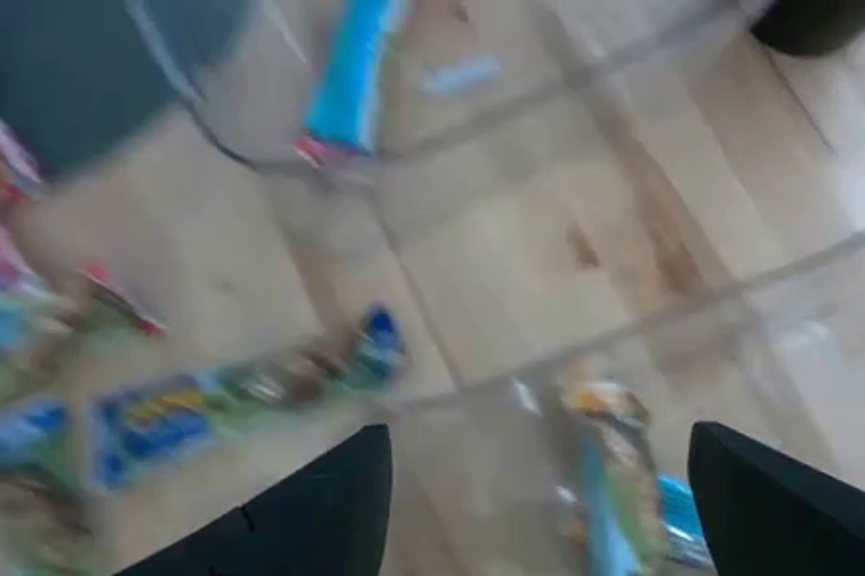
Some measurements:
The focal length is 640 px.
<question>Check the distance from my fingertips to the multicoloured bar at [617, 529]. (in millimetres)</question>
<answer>about 151 mm</answer>
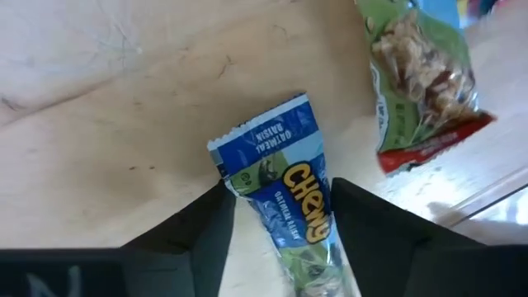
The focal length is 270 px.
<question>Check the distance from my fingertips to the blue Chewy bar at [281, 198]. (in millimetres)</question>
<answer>about 25 mm</answer>
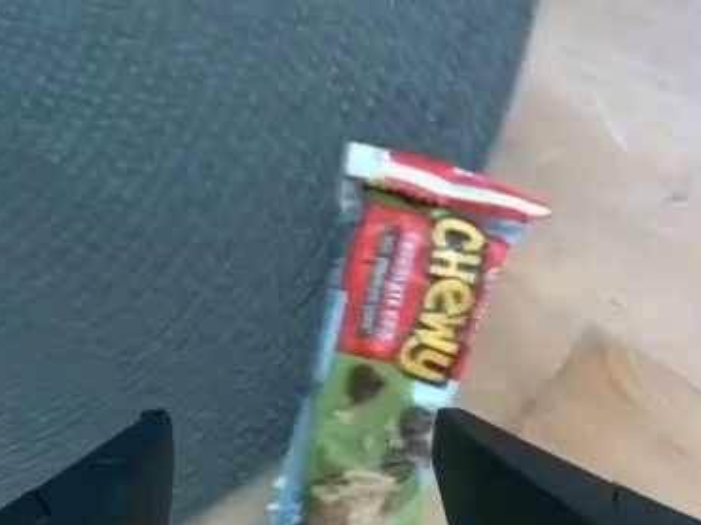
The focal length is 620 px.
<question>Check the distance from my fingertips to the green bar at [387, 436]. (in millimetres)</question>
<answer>about 23 mm</answer>
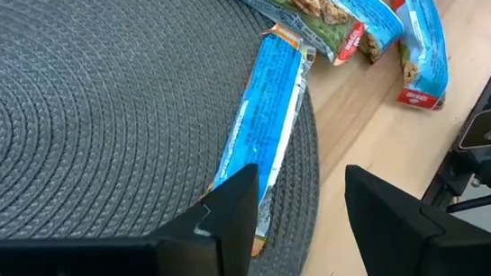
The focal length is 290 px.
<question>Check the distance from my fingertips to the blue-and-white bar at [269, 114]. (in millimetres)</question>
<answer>about 57 mm</answer>
